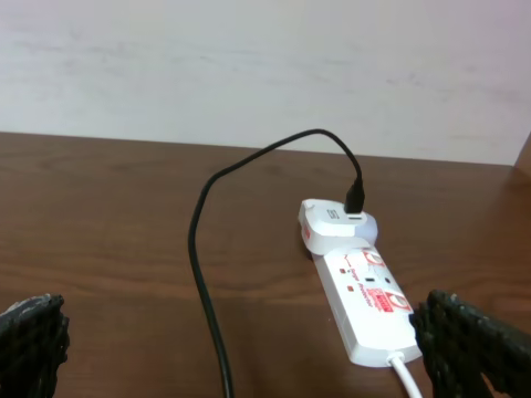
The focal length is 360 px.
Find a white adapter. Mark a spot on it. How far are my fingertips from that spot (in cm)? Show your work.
Where the fingertips would meet: pixel (231, 329), depth ≈ 9.5 cm
White adapter: pixel (372, 309), depth ≈ 30.0 cm
Ahead = object depth − fingertip depth = 30.0 − 9.5 = 20.5 cm
Right of the fingertips ≈ 11.8 cm
Down from the fingertips ≈ 5.9 cm
Total distance = √(ahead² + right² + down²) = √(20.5² + 11.8² + 5.9²) = 24.4 cm
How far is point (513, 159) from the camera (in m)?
0.659
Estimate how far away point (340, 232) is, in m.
0.348
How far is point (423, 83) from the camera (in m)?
0.584
